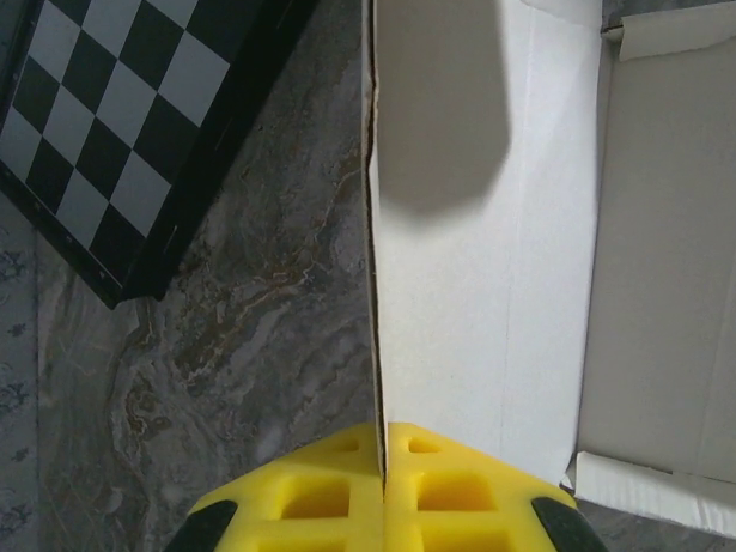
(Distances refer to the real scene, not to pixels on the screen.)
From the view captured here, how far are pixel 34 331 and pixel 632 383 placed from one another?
46.6 centimetres

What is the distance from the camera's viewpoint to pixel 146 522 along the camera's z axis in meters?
0.38

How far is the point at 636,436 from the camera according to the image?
220 millimetres

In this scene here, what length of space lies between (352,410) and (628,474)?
15.3 centimetres

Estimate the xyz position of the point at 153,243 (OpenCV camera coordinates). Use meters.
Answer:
(-0.138, -0.021, 0.302)

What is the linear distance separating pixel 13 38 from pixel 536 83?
36.7cm

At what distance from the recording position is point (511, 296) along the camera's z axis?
0.15m

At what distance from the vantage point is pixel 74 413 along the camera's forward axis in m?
0.41

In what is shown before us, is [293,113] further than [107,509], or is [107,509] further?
[107,509]

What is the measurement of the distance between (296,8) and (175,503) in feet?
1.19

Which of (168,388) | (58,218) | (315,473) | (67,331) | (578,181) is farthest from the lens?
(67,331)

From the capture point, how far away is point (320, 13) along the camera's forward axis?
10.85 inches

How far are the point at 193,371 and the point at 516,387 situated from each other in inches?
10.20

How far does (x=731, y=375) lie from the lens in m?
0.20

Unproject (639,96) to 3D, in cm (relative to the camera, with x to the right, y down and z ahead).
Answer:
(11.6, -7.7, 19.7)

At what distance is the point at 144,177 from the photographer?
29.1 centimetres

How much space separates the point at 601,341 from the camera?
0.22 m

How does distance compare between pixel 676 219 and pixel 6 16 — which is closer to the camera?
pixel 676 219

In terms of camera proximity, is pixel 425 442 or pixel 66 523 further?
pixel 66 523

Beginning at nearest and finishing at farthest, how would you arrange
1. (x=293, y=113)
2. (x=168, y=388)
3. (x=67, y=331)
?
(x=293, y=113) < (x=168, y=388) < (x=67, y=331)

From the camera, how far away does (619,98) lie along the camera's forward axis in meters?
0.20

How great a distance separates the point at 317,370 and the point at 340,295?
5.2 centimetres

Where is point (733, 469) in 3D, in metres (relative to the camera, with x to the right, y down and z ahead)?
(0.162, 0.086, 0.204)
